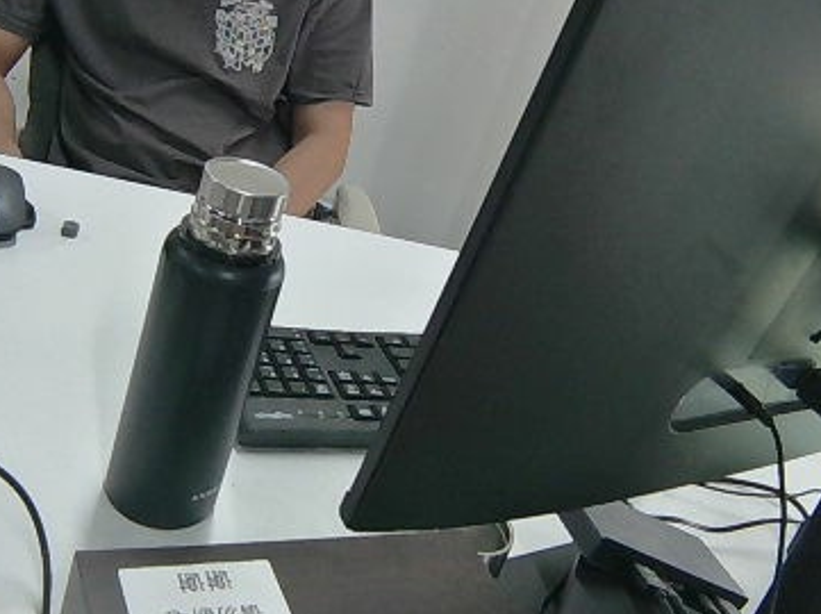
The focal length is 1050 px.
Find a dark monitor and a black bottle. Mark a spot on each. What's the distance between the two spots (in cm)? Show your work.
Dark monitor: pixel (790, 87), depth ~ 45.3 cm
Black bottle: pixel (219, 274), depth ~ 56.8 cm
Gap across the image ~ 27.5 cm
Depth gap = 56.8 - 45.3 = 11.5 cm
Straight-line distance = sqrt(gap across the image**2 + depth gap**2) = sqrt(27.5**2 + 11.5**2) = 29.8 cm
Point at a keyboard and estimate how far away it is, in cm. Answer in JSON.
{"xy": [326, 383], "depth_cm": 79.2}
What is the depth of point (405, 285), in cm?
107.5
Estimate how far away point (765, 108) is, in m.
0.451
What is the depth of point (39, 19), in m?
1.409
